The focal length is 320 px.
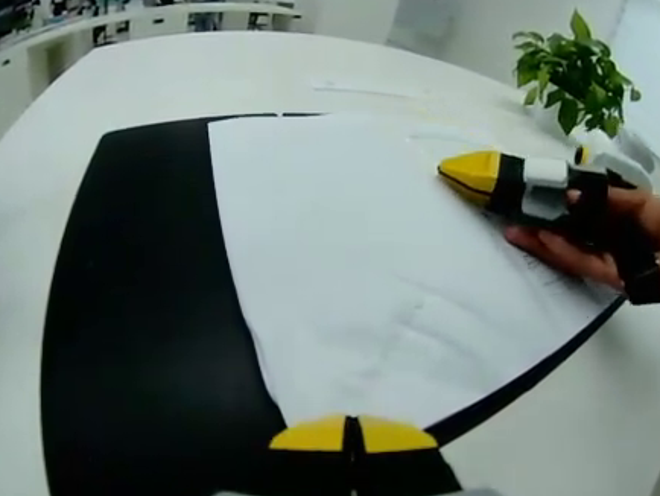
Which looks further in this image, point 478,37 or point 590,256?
point 478,37

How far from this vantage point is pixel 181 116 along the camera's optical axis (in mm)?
287

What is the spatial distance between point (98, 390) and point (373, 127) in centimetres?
32.3

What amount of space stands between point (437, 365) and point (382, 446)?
0.068m

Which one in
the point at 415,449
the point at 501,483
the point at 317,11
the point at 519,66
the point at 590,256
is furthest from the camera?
the point at 317,11

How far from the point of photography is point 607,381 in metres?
0.150

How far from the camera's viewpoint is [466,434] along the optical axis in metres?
0.121

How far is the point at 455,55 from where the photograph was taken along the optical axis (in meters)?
2.519

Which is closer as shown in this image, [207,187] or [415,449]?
[415,449]

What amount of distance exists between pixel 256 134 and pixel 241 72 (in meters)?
0.237

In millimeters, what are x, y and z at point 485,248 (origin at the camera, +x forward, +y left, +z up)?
(208, -110, 1)

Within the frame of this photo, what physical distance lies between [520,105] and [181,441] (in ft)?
3.792

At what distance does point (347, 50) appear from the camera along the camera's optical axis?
27.98 inches

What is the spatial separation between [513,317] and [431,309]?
0.188 feet

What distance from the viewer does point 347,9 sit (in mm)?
2205

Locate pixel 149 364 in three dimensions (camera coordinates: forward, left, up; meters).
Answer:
(0.118, 0.080, -0.049)

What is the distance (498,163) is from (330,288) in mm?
155

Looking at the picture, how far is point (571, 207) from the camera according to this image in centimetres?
17.7

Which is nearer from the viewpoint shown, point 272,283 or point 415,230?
point 272,283

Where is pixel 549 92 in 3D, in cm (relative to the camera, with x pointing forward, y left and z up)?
(61.9, -56.1, 42.2)

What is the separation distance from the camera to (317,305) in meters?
0.154

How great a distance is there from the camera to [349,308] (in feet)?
0.512

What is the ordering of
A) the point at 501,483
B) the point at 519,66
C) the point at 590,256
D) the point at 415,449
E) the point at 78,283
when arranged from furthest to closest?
the point at 519,66, the point at 590,256, the point at 78,283, the point at 501,483, the point at 415,449
